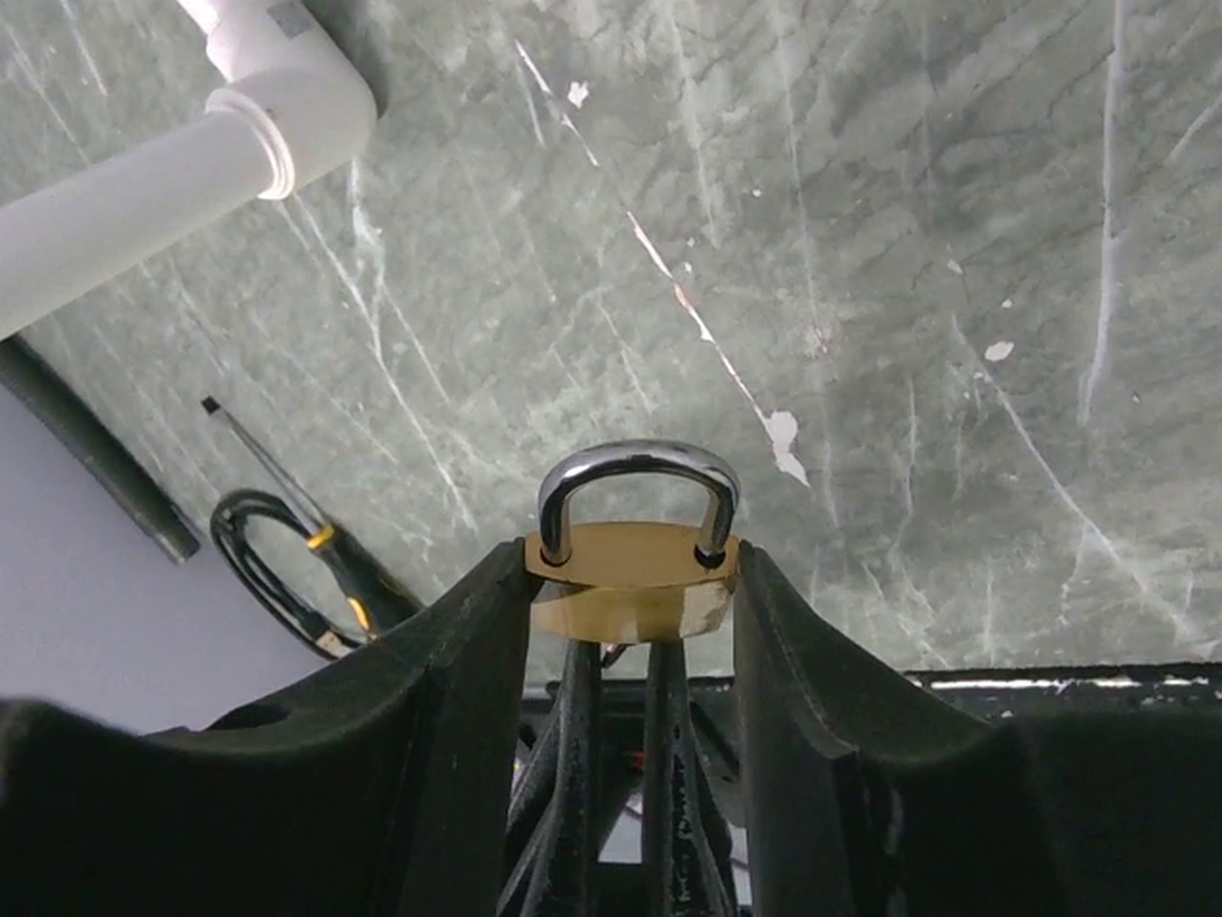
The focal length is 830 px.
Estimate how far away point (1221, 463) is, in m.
0.23
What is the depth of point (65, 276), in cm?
20.1
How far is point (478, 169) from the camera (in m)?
0.28
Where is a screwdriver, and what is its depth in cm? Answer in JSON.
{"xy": [382, 602], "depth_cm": 50.5}
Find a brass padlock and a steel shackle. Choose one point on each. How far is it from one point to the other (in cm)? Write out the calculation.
Brass padlock: pixel (640, 577), depth ≈ 14.1 cm
Steel shackle: pixel (634, 457), depth ≈ 14.4 cm
Gap in the image plane ≈ 2.0 cm
Depth gap = 14.4 − 14.1 = 0.3 cm
Total distance = √(gap in the image plane² + depth gap²) = √(2.0² + 0.3²) = 2.0 cm
